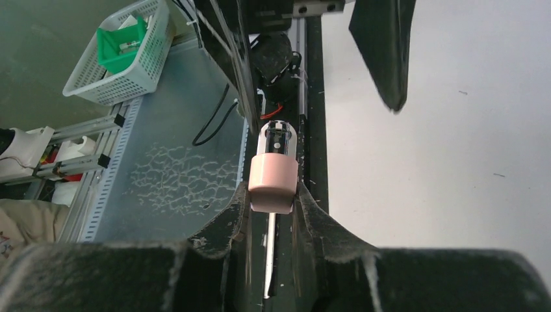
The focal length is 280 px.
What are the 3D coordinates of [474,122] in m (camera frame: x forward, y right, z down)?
(0.412, 0.293, -0.050)

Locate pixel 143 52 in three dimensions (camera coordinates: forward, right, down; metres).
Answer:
(0.695, -0.336, -0.259)

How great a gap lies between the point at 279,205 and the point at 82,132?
0.872 meters

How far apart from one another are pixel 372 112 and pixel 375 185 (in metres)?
0.137

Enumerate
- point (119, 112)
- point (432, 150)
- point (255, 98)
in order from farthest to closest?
point (119, 112)
point (432, 150)
point (255, 98)

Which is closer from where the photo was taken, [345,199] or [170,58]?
[345,199]

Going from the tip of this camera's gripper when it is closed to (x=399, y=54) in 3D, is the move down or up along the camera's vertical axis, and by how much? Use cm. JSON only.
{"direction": "up", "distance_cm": 7.0}

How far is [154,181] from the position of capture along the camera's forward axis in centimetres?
59.9

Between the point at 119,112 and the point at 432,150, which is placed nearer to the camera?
the point at 432,150

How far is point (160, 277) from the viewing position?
1.26 inches

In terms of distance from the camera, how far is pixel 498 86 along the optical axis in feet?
1.392

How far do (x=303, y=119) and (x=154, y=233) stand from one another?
1.175ft

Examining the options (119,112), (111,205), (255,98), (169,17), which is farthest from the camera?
(169,17)

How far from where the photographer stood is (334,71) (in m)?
0.561

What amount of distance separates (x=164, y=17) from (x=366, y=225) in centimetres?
77.8

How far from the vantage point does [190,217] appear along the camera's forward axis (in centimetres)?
52.0

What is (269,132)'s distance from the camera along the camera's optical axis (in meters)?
0.139

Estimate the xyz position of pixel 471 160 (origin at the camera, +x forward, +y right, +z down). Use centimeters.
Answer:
(39.1, 27.3, 0.7)

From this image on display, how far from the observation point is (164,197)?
567 mm

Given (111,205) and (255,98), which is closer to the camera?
(255,98)

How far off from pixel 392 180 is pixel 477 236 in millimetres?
125

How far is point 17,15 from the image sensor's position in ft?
3.378

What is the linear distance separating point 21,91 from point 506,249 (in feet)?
5.212

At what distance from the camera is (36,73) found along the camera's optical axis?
3.718ft

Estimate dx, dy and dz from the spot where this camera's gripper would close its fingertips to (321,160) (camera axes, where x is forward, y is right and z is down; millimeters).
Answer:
(331, 76, -10)

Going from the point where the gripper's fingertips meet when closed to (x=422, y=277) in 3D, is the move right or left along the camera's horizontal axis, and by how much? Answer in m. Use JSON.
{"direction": "right", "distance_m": 0.019}

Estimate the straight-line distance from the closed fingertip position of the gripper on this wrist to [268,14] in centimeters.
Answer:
10.9
